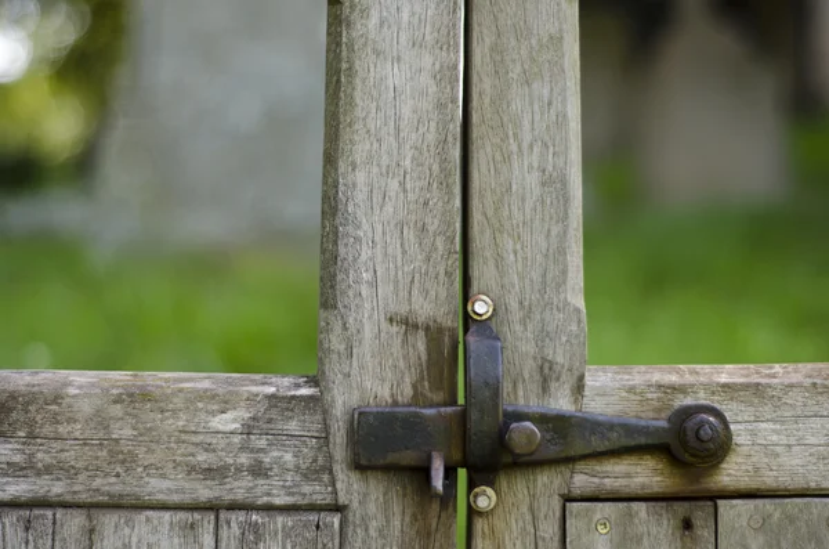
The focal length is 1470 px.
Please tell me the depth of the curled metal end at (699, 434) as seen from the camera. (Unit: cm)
86.0 centimeters
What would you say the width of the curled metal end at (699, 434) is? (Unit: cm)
3.9 centimeters
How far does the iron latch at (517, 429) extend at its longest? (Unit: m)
0.218 meters
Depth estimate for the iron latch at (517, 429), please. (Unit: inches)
33.0 inches
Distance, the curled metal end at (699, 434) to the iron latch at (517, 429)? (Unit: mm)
111 millimeters
